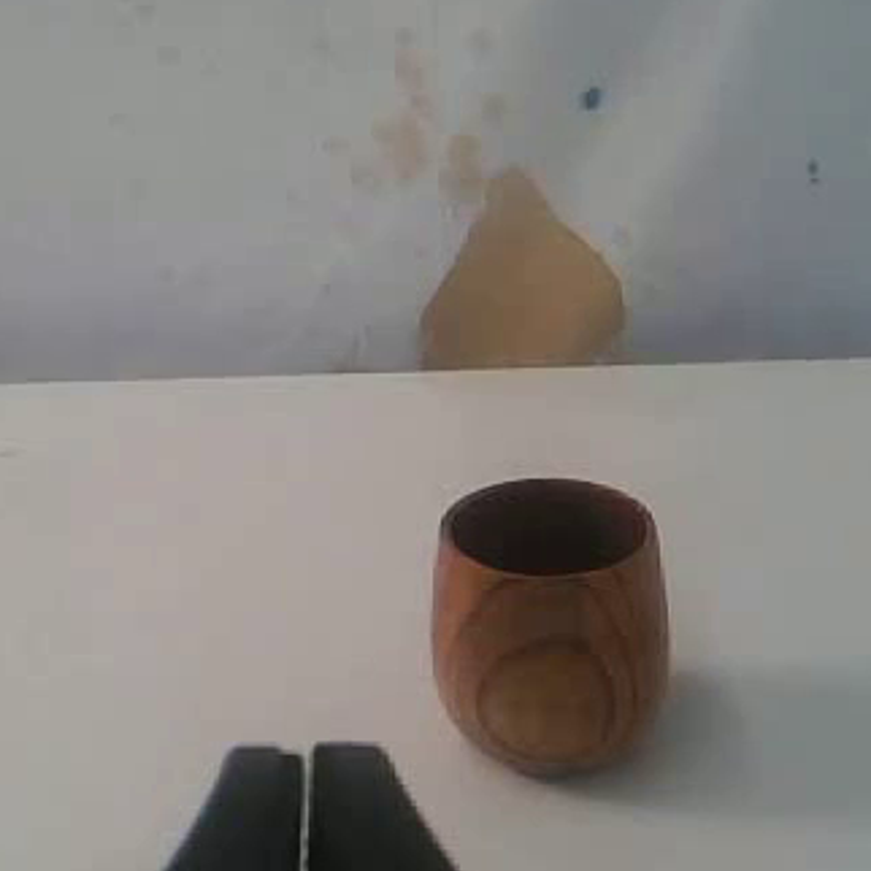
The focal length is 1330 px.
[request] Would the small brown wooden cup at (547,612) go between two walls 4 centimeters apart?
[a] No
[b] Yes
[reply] a
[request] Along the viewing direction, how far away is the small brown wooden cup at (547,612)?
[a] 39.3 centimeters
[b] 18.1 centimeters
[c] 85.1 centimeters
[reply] a
